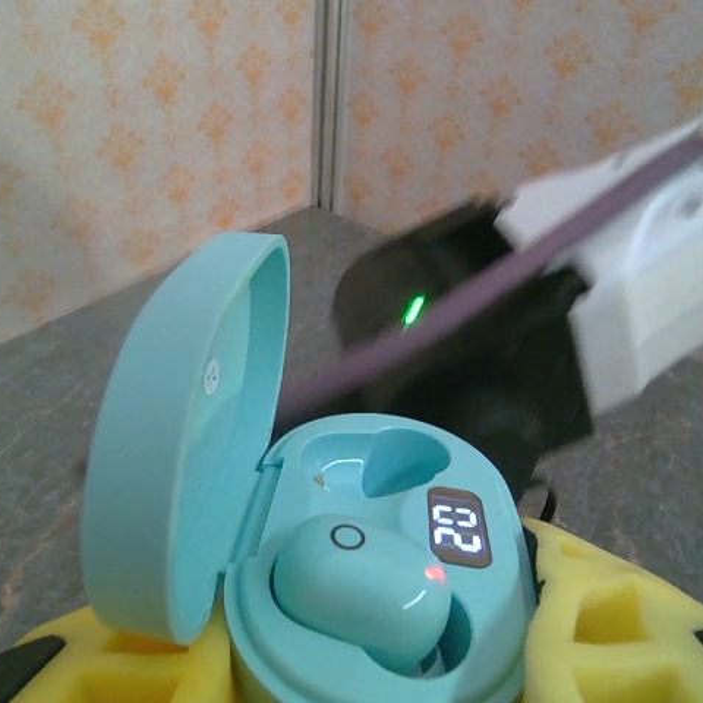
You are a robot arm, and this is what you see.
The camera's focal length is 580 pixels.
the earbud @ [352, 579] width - 0.013 meters
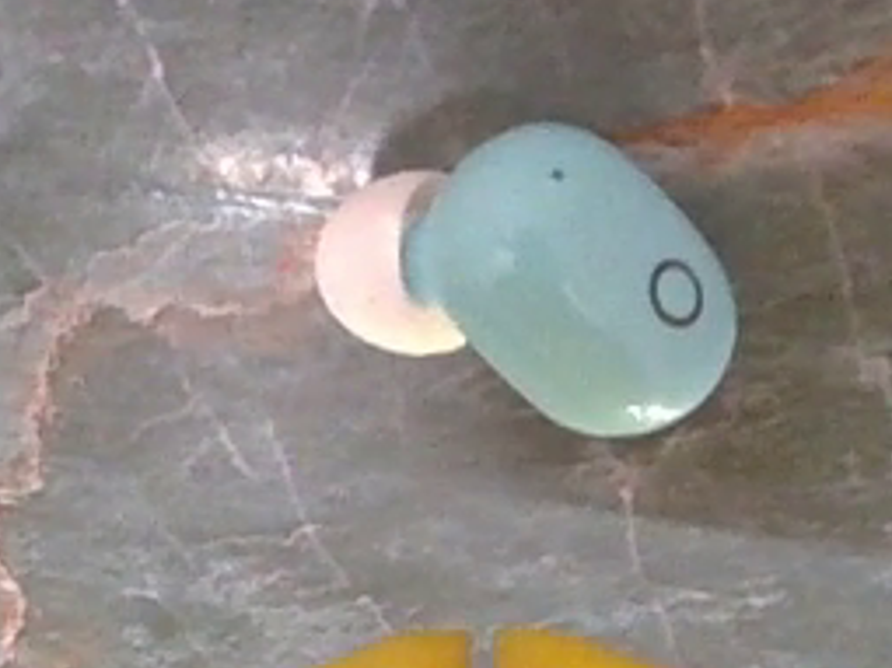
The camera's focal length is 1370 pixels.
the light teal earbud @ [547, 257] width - 0.016 meters
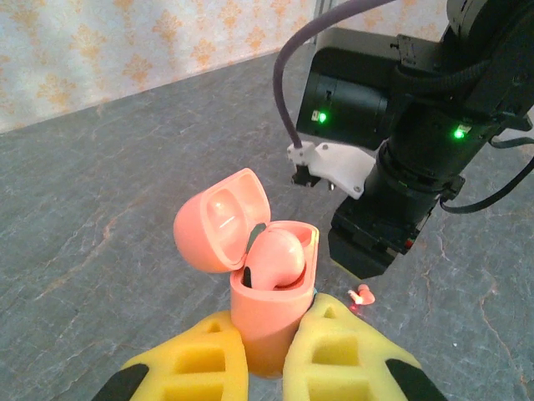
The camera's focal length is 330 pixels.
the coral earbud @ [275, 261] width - 0.015 meters
